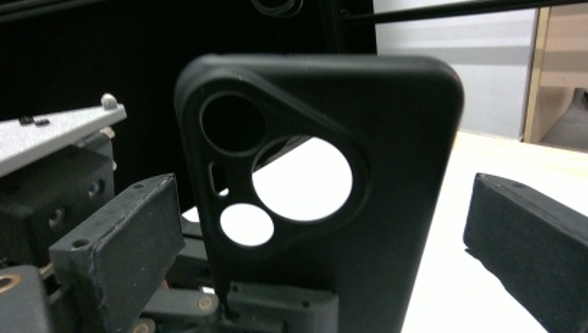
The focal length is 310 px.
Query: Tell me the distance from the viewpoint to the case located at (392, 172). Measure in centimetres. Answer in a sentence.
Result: From the lens, the case located at (392, 172) is about 7.5 cm away.
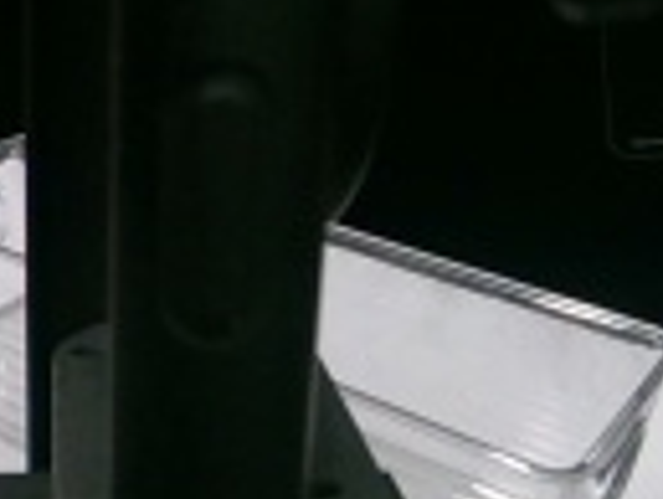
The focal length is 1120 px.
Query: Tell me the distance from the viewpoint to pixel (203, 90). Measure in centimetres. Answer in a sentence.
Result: From the lens, pixel (203, 90) is about 6.5 cm away.
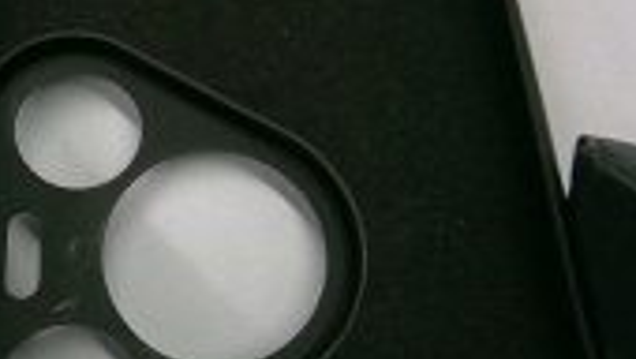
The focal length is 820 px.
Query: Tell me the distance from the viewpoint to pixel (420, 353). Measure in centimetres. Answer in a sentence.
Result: From the lens, pixel (420, 353) is about 9.5 cm away.
